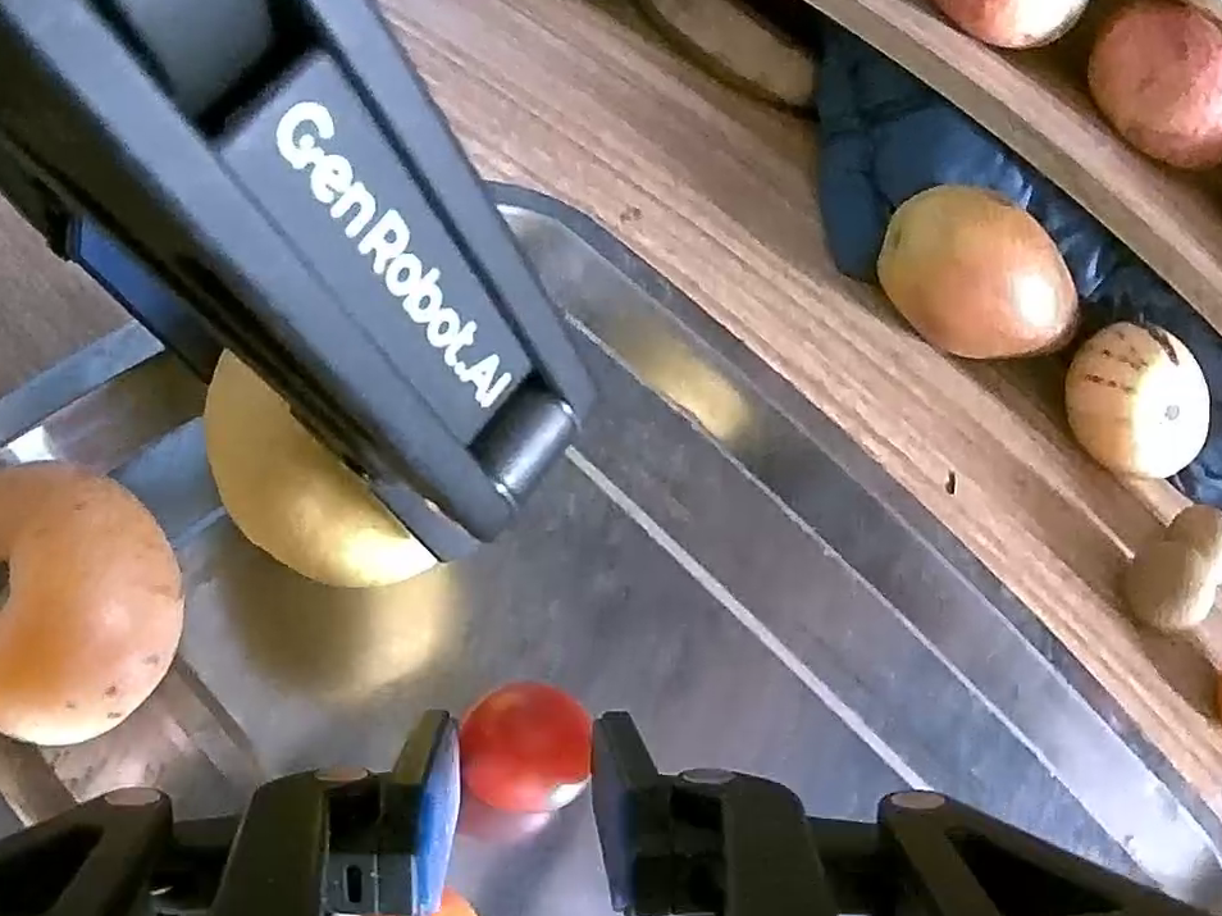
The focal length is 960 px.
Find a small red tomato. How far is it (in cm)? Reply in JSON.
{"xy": [524, 760], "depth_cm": 15.6}
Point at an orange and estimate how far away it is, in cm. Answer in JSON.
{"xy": [54, 606], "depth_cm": 13.1}
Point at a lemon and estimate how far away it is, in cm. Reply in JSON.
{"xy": [310, 510], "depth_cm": 15.0}
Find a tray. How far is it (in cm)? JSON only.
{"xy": [835, 600], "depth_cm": 21.3}
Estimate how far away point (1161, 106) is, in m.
0.242
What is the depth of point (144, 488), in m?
0.187
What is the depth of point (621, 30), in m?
0.336
